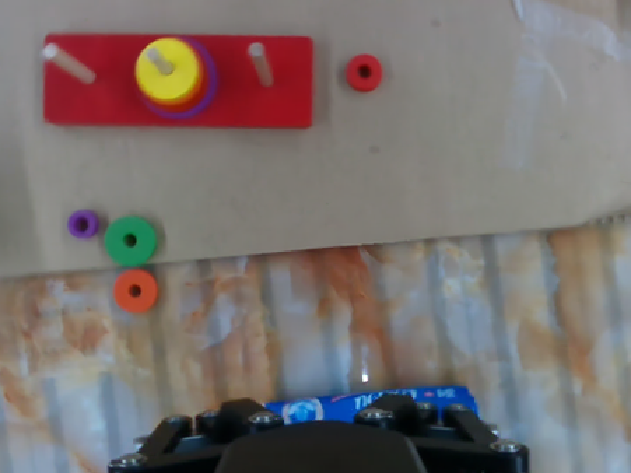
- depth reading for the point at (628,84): 43.0 cm.
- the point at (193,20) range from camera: 43.3 cm.
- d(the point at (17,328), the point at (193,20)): 24.5 cm.
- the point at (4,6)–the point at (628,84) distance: 42.7 cm.
